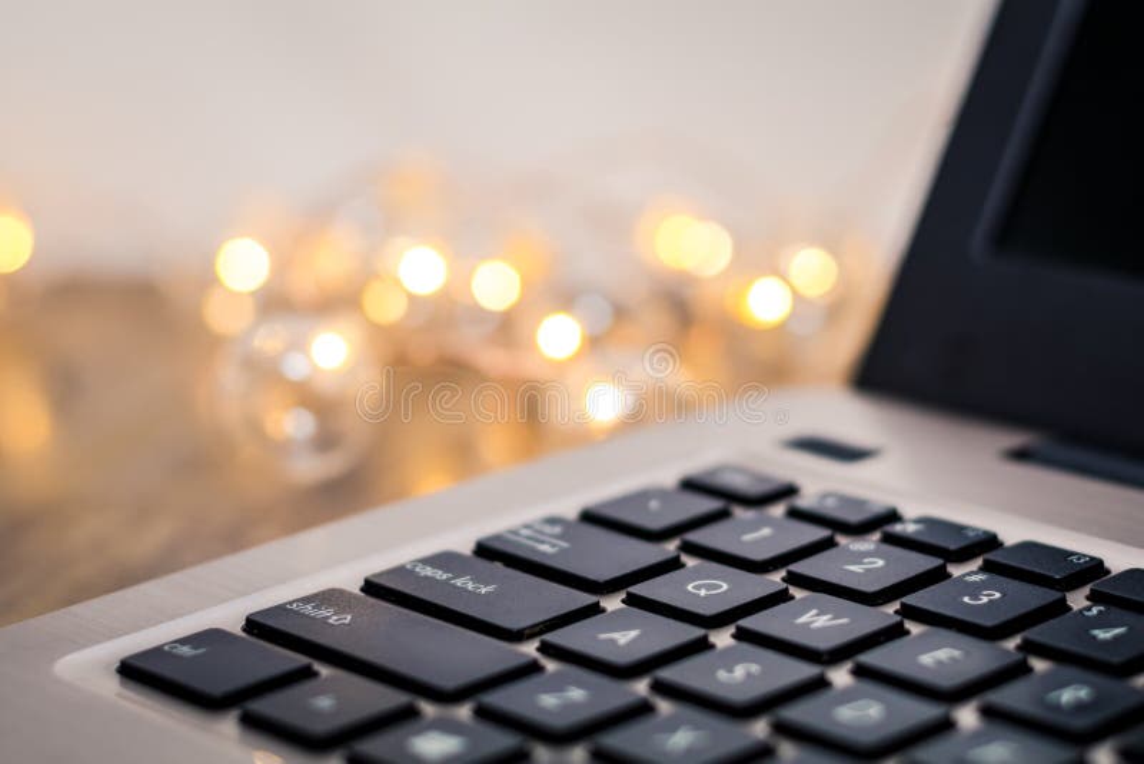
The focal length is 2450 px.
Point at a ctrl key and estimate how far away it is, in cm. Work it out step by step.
Position in the image: (213, 667)
Edge pixels: (119, 665), (312, 668)
Apparent size = √((312 - 119)² + (668 - 665)²) = 193 px
True size ≈ 2.4 cm
Distance from the camera = focal length × true size / apparent size = 2450 × 2.4 / 193 = 30.5 cm
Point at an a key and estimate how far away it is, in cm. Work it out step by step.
Position in the image: (389, 644)
Edge pixels: (252, 613), (535, 670)
Apparent size = √((535 - 252)² + (670 - 613)²) = 289 px
True size ≈ 3.7 cm
Distance from the camera = focal length × true size / apparent size = 2450 × 3.7 / 289 = 31.4 cm
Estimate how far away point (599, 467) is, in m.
0.400
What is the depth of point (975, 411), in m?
0.427
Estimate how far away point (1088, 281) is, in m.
0.416
